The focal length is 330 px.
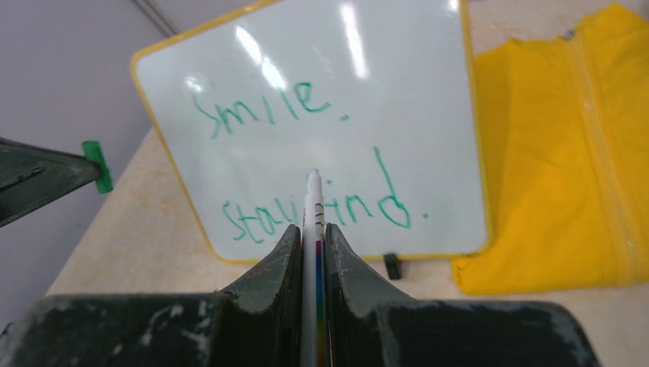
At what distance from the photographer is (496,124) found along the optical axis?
0.35m

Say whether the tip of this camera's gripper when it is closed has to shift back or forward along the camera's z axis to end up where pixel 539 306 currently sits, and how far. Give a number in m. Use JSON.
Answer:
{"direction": "back", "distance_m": 0.114}

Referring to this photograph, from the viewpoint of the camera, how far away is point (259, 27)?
303mm

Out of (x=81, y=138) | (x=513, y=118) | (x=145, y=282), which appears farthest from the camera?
(x=81, y=138)

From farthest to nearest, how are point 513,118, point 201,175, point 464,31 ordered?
point 201,175, point 513,118, point 464,31

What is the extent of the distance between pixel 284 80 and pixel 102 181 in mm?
176

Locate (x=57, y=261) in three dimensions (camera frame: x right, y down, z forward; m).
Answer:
(-0.560, 0.160, 0.683)

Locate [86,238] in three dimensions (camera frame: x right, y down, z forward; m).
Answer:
(-0.491, 0.109, 0.676)

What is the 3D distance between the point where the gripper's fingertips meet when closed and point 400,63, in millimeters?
189

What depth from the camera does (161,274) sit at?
0.53m

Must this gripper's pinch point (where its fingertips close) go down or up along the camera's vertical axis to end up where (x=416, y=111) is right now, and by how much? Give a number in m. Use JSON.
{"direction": "up", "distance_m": 0.085}

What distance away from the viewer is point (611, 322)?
27.9 centimetres

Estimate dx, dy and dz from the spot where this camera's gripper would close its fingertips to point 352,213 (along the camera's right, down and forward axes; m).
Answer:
(0.033, 0.009, 0.203)

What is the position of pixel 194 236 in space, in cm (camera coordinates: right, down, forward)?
(-21.5, 8.4, 54.3)

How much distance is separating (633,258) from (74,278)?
2.700 feet

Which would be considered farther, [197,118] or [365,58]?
[197,118]

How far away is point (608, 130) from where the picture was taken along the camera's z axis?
30.3cm

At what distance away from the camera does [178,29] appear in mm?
840

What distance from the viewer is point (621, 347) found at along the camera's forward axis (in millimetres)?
269

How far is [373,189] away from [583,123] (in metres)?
0.21

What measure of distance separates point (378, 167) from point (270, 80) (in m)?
0.13

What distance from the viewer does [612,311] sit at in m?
0.28

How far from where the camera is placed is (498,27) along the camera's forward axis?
491 millimetres

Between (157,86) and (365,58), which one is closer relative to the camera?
(365,58)

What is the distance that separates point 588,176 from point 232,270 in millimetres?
433

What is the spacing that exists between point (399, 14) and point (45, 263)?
0.81 m

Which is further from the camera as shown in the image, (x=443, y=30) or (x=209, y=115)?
(x=209, y=115)
